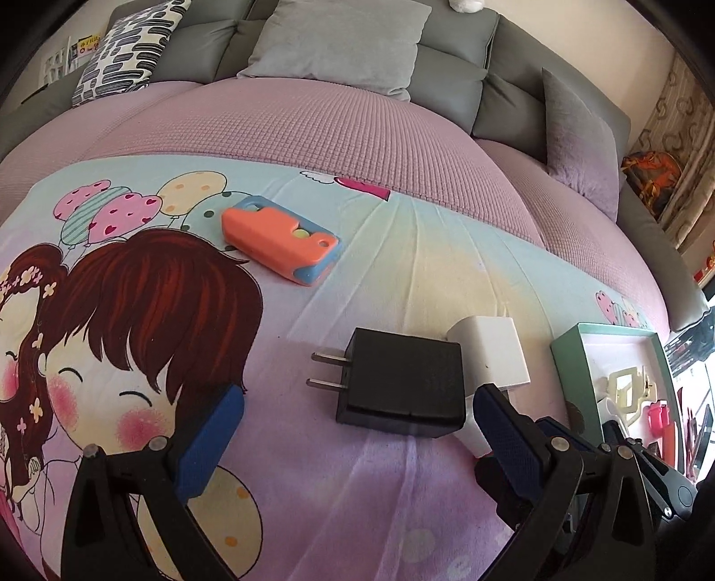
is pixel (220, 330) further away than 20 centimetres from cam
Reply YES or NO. NO
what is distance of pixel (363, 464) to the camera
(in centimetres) Approximately 10.7 centimetres.
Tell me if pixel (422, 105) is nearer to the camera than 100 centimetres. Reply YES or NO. YES
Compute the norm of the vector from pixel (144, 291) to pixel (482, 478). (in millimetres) ~197 millimetres
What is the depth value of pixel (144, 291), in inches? Somewhere near 4.6 inches.
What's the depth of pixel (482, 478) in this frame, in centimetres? About 10.1 centimetres.
